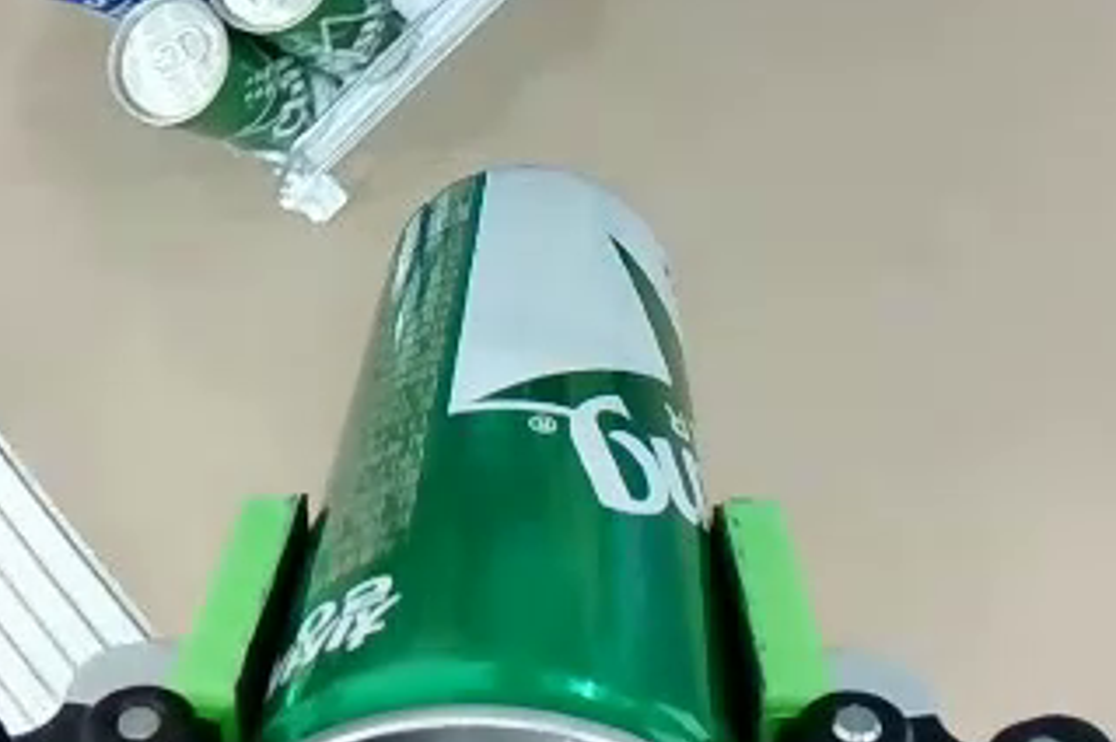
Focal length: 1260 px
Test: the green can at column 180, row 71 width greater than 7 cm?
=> no
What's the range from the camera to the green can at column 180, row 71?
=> 47.5 cm
